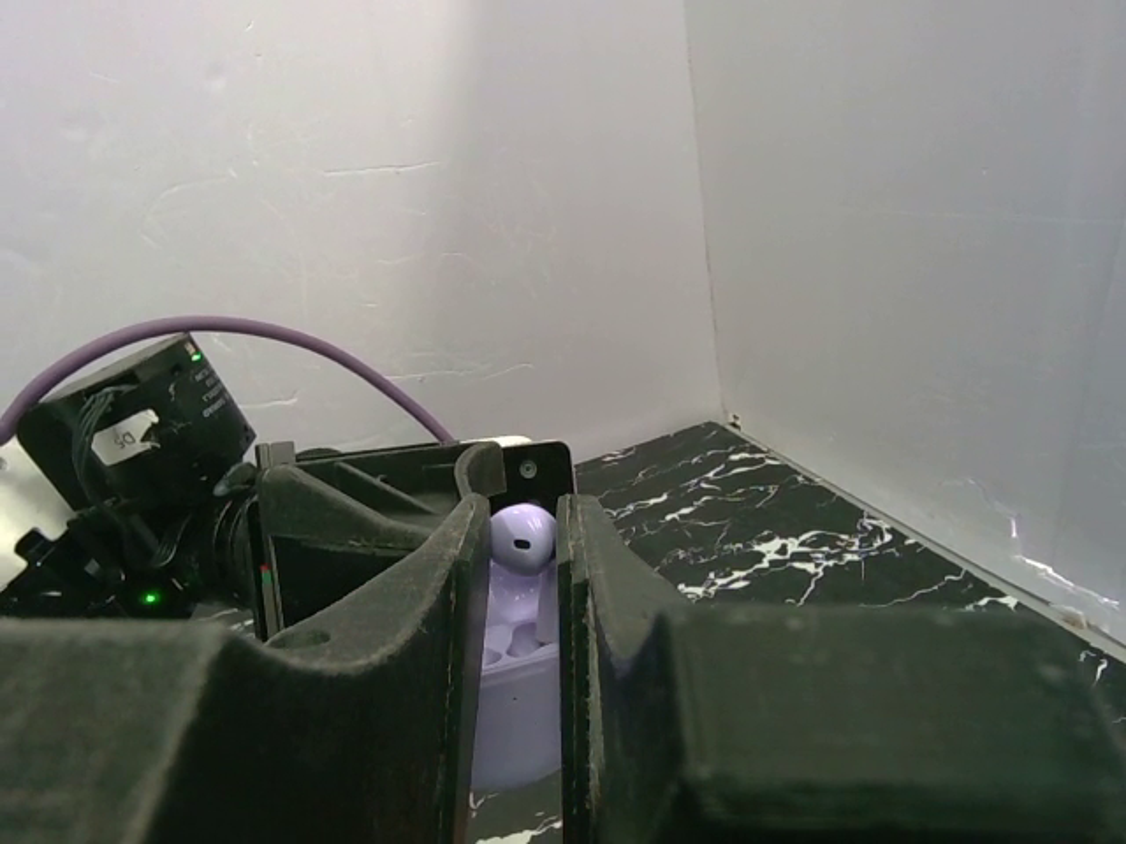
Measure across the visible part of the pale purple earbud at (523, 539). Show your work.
Physical span ≈ 1.5 cm
Edge pixels: (523, 505), (523, 575)
Span in the image = 575 - 505 = 70 px
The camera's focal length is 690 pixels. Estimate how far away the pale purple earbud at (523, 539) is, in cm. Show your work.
Depth = focal length × physical span / span in the image = 690 × 1.5 / 70 = 14.8 cm
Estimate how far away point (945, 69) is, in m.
0.440
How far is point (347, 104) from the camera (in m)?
0.591
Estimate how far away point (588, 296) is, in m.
0.721
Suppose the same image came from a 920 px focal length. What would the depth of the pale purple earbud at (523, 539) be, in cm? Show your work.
Depth = focal length × physical span / span in the image = 920 × 1.5 / 70 = 19.7 cm
